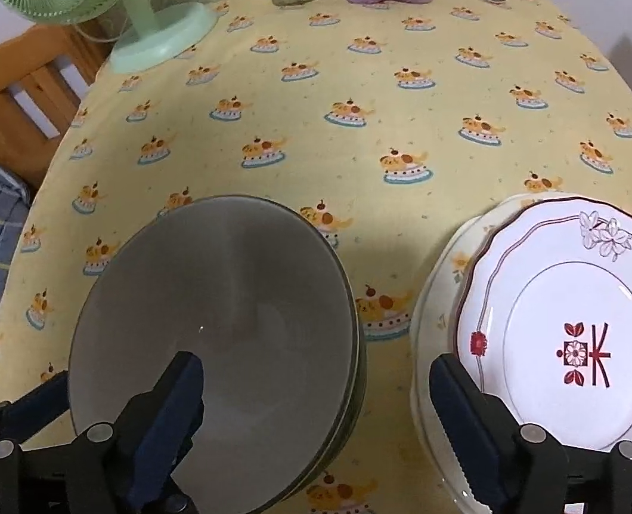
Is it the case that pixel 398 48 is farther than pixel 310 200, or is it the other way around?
pixel 398 48

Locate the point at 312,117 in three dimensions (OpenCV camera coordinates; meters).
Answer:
(-0.003, -0.121, 0.304)

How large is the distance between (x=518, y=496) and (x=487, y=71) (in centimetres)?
37.2

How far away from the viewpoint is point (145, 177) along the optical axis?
0.998ft

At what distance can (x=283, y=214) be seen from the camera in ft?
0.432

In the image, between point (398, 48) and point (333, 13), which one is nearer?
point (398, 48)

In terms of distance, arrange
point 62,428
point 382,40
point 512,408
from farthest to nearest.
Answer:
point 382,40, point 62,428, point 512,408

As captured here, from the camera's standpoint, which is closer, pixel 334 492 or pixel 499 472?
pixel 499 472

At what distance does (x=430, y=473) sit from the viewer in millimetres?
172

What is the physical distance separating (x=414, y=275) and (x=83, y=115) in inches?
17.00

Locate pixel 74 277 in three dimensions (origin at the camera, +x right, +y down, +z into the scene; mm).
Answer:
(-208, 17, 266)

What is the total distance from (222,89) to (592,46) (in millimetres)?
479

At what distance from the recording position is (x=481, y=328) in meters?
0.160

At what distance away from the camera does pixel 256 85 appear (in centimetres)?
33.9

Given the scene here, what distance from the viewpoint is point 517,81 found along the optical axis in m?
0.299

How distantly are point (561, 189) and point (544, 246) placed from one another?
0.325 ft

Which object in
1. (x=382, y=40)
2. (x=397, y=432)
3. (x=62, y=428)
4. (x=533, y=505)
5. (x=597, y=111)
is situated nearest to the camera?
(x=533, y=505)

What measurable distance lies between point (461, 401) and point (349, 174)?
0.685ft

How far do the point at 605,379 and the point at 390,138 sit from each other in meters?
0.234

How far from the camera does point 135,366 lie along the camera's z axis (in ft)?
0.463

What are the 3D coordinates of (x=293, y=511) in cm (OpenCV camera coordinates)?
(-1.3, 14.3, 17.2)

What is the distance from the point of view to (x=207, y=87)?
1.152ft

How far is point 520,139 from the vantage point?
26.5 cm
